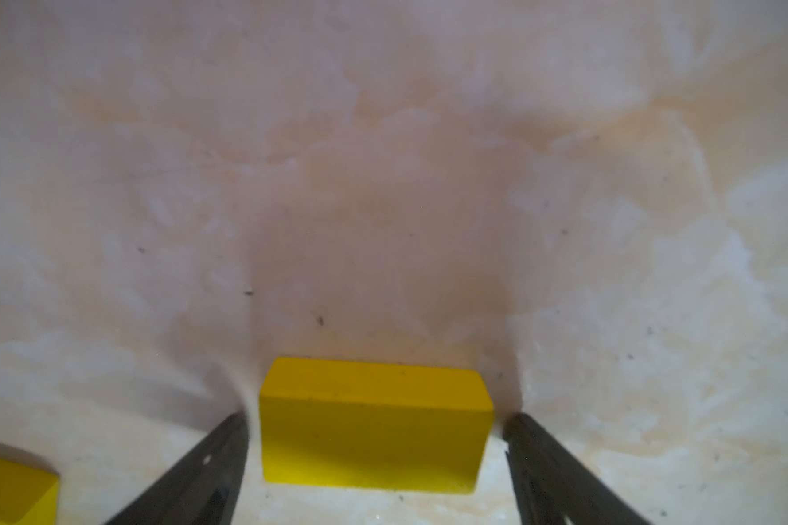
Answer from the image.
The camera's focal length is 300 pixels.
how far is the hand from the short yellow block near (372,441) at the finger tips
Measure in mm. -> The gap is 17 mm.
